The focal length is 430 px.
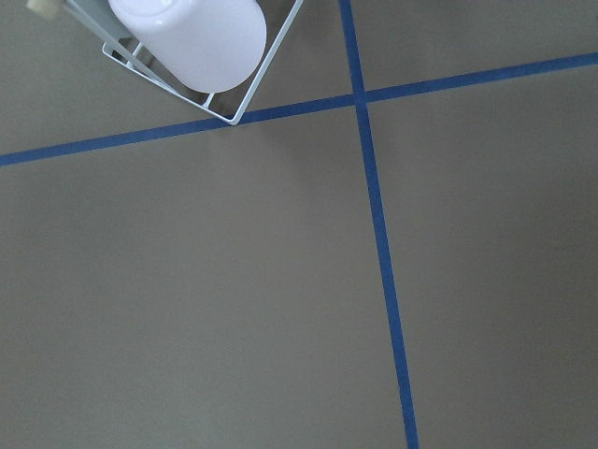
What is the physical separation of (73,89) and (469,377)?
43.7 centimetres

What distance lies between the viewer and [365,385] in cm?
38.0

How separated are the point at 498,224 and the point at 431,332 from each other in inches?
4.26

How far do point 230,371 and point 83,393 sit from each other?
0.140 m

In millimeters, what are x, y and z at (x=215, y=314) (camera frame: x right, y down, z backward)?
(-75, 78, -389)

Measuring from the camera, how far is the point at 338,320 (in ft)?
1.250

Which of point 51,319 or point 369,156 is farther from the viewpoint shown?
point 51,319

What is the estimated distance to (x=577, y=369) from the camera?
0.366m

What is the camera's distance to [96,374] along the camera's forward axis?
399mm

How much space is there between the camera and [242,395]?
1.274 feet

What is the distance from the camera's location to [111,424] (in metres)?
0.398

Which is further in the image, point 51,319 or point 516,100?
point 51,319

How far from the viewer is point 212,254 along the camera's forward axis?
15.32 inches

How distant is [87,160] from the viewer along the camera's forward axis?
15.64 inches

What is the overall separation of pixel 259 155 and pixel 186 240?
10.1cm

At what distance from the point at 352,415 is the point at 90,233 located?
28.7 cm

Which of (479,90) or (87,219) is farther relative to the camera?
(87,219)

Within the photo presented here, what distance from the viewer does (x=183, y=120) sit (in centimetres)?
39.0

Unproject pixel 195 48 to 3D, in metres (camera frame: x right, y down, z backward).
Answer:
(-0.060, -0.104, -0.252)

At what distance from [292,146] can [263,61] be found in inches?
3.06

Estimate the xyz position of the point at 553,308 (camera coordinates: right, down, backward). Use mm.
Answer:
(215, 69, -367)
